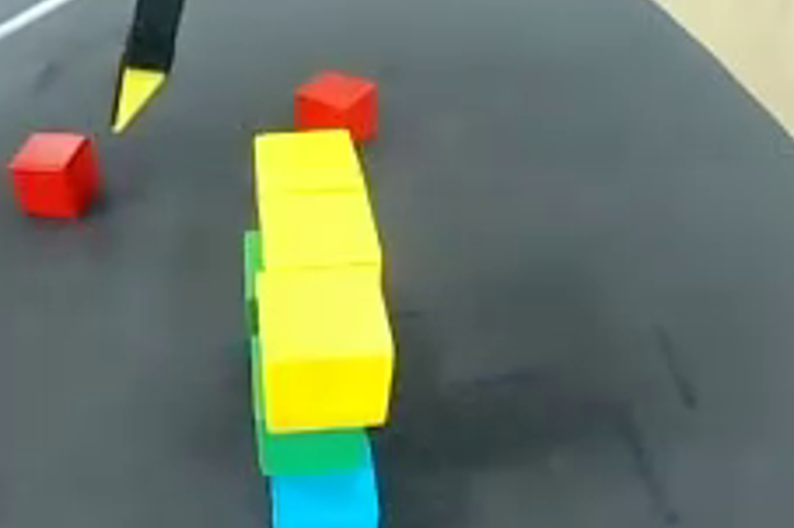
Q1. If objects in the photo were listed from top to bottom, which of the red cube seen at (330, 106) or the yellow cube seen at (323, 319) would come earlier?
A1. the red cube

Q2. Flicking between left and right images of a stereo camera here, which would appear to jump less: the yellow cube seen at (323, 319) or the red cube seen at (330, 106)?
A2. the red cube

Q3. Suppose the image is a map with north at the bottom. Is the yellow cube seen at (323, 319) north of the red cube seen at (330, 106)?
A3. yes

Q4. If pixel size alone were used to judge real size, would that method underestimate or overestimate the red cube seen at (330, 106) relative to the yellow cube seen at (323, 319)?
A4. underestimate

